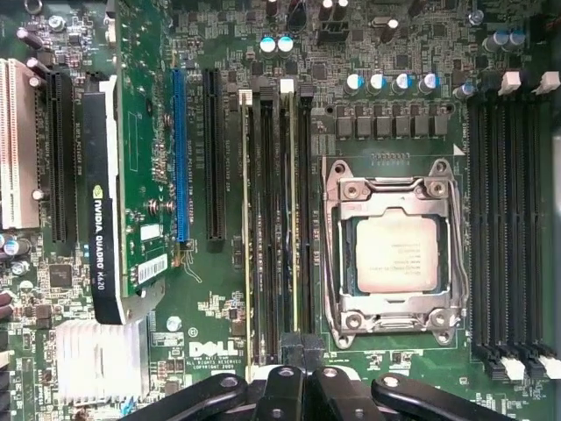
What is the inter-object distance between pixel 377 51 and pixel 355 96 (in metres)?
0.03

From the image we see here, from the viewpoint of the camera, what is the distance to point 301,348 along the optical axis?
0.14 metres

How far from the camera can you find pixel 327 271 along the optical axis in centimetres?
18.9

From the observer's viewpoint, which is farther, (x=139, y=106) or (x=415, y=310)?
(x=415, y=310)

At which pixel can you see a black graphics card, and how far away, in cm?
[106,202], 12.0 cm

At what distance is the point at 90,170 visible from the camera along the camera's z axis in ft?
0.39

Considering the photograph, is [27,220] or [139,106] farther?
[27,220]

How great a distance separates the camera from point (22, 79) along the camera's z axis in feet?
0.58

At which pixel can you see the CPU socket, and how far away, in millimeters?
(396, 254), 185 millimeters

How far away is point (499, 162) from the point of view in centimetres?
18.9

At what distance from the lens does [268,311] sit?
0.19m

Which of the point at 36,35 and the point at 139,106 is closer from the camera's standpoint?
the point at 139,106

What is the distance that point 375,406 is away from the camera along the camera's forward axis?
0.284ft

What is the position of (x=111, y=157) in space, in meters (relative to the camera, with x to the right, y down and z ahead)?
(-0.058, -0.020, 0.119)

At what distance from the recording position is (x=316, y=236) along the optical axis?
19.0 cm

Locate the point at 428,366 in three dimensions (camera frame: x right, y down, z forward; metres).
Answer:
(0.083, 0.084, 0.192)

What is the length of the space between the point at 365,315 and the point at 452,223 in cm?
6.9

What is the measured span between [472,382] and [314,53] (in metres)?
0.20

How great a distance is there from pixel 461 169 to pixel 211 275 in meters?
0.15
